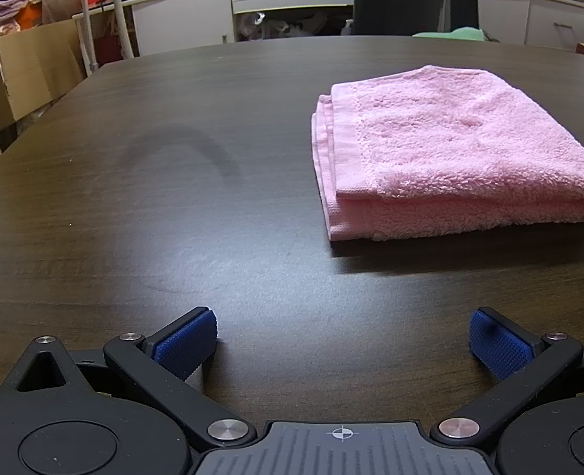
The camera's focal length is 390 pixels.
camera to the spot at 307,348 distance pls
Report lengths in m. 0.146
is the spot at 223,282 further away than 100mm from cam Yes
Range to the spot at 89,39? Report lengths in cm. 114.4
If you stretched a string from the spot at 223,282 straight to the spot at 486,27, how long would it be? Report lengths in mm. 1647
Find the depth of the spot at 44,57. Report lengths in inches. 47.1
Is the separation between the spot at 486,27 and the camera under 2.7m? Yes
